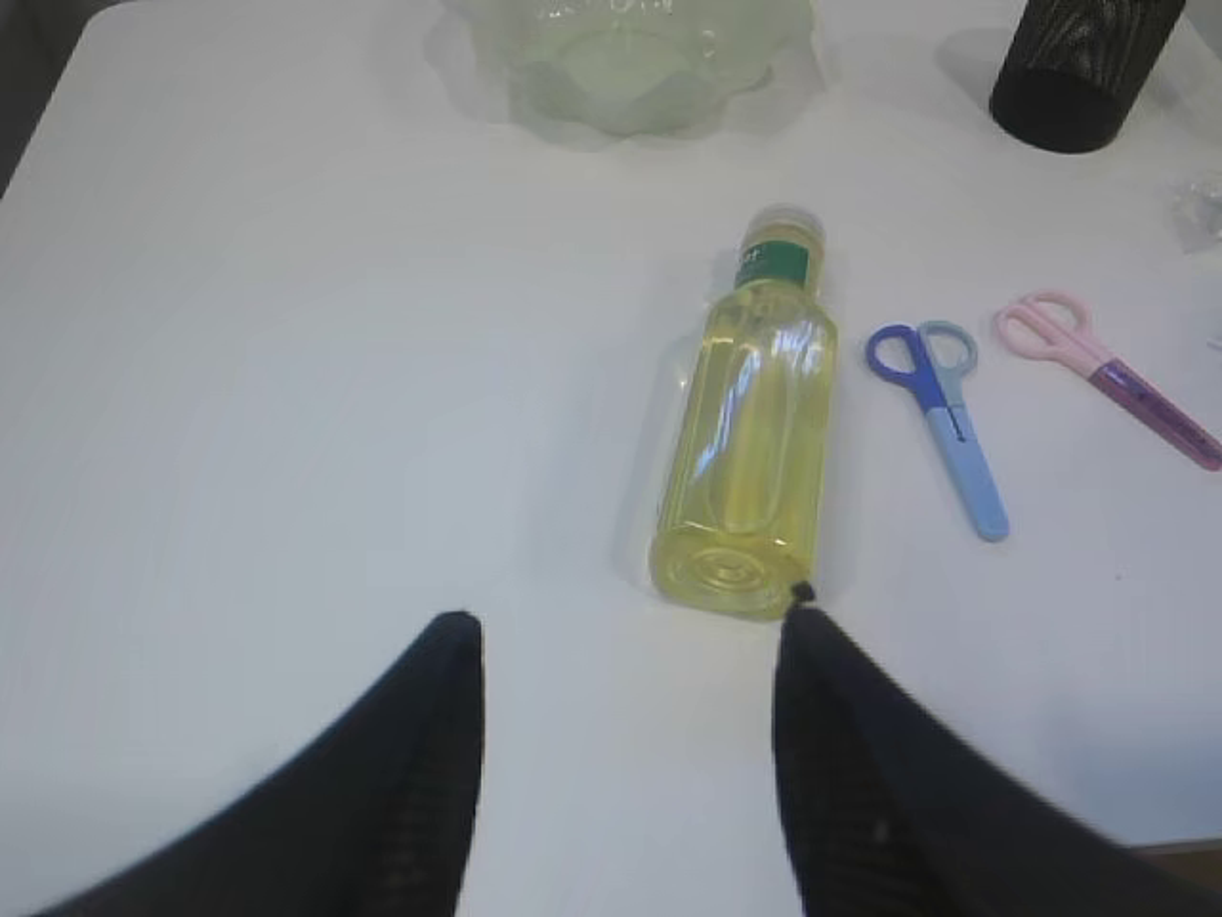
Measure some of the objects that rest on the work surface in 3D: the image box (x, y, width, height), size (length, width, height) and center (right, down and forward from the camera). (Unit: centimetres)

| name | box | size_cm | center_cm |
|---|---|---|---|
| yellow bottle | [649, 208, 189, 411] | [19.3, 5.8, 5.9] | [6.6, -2.8, 41.3] |

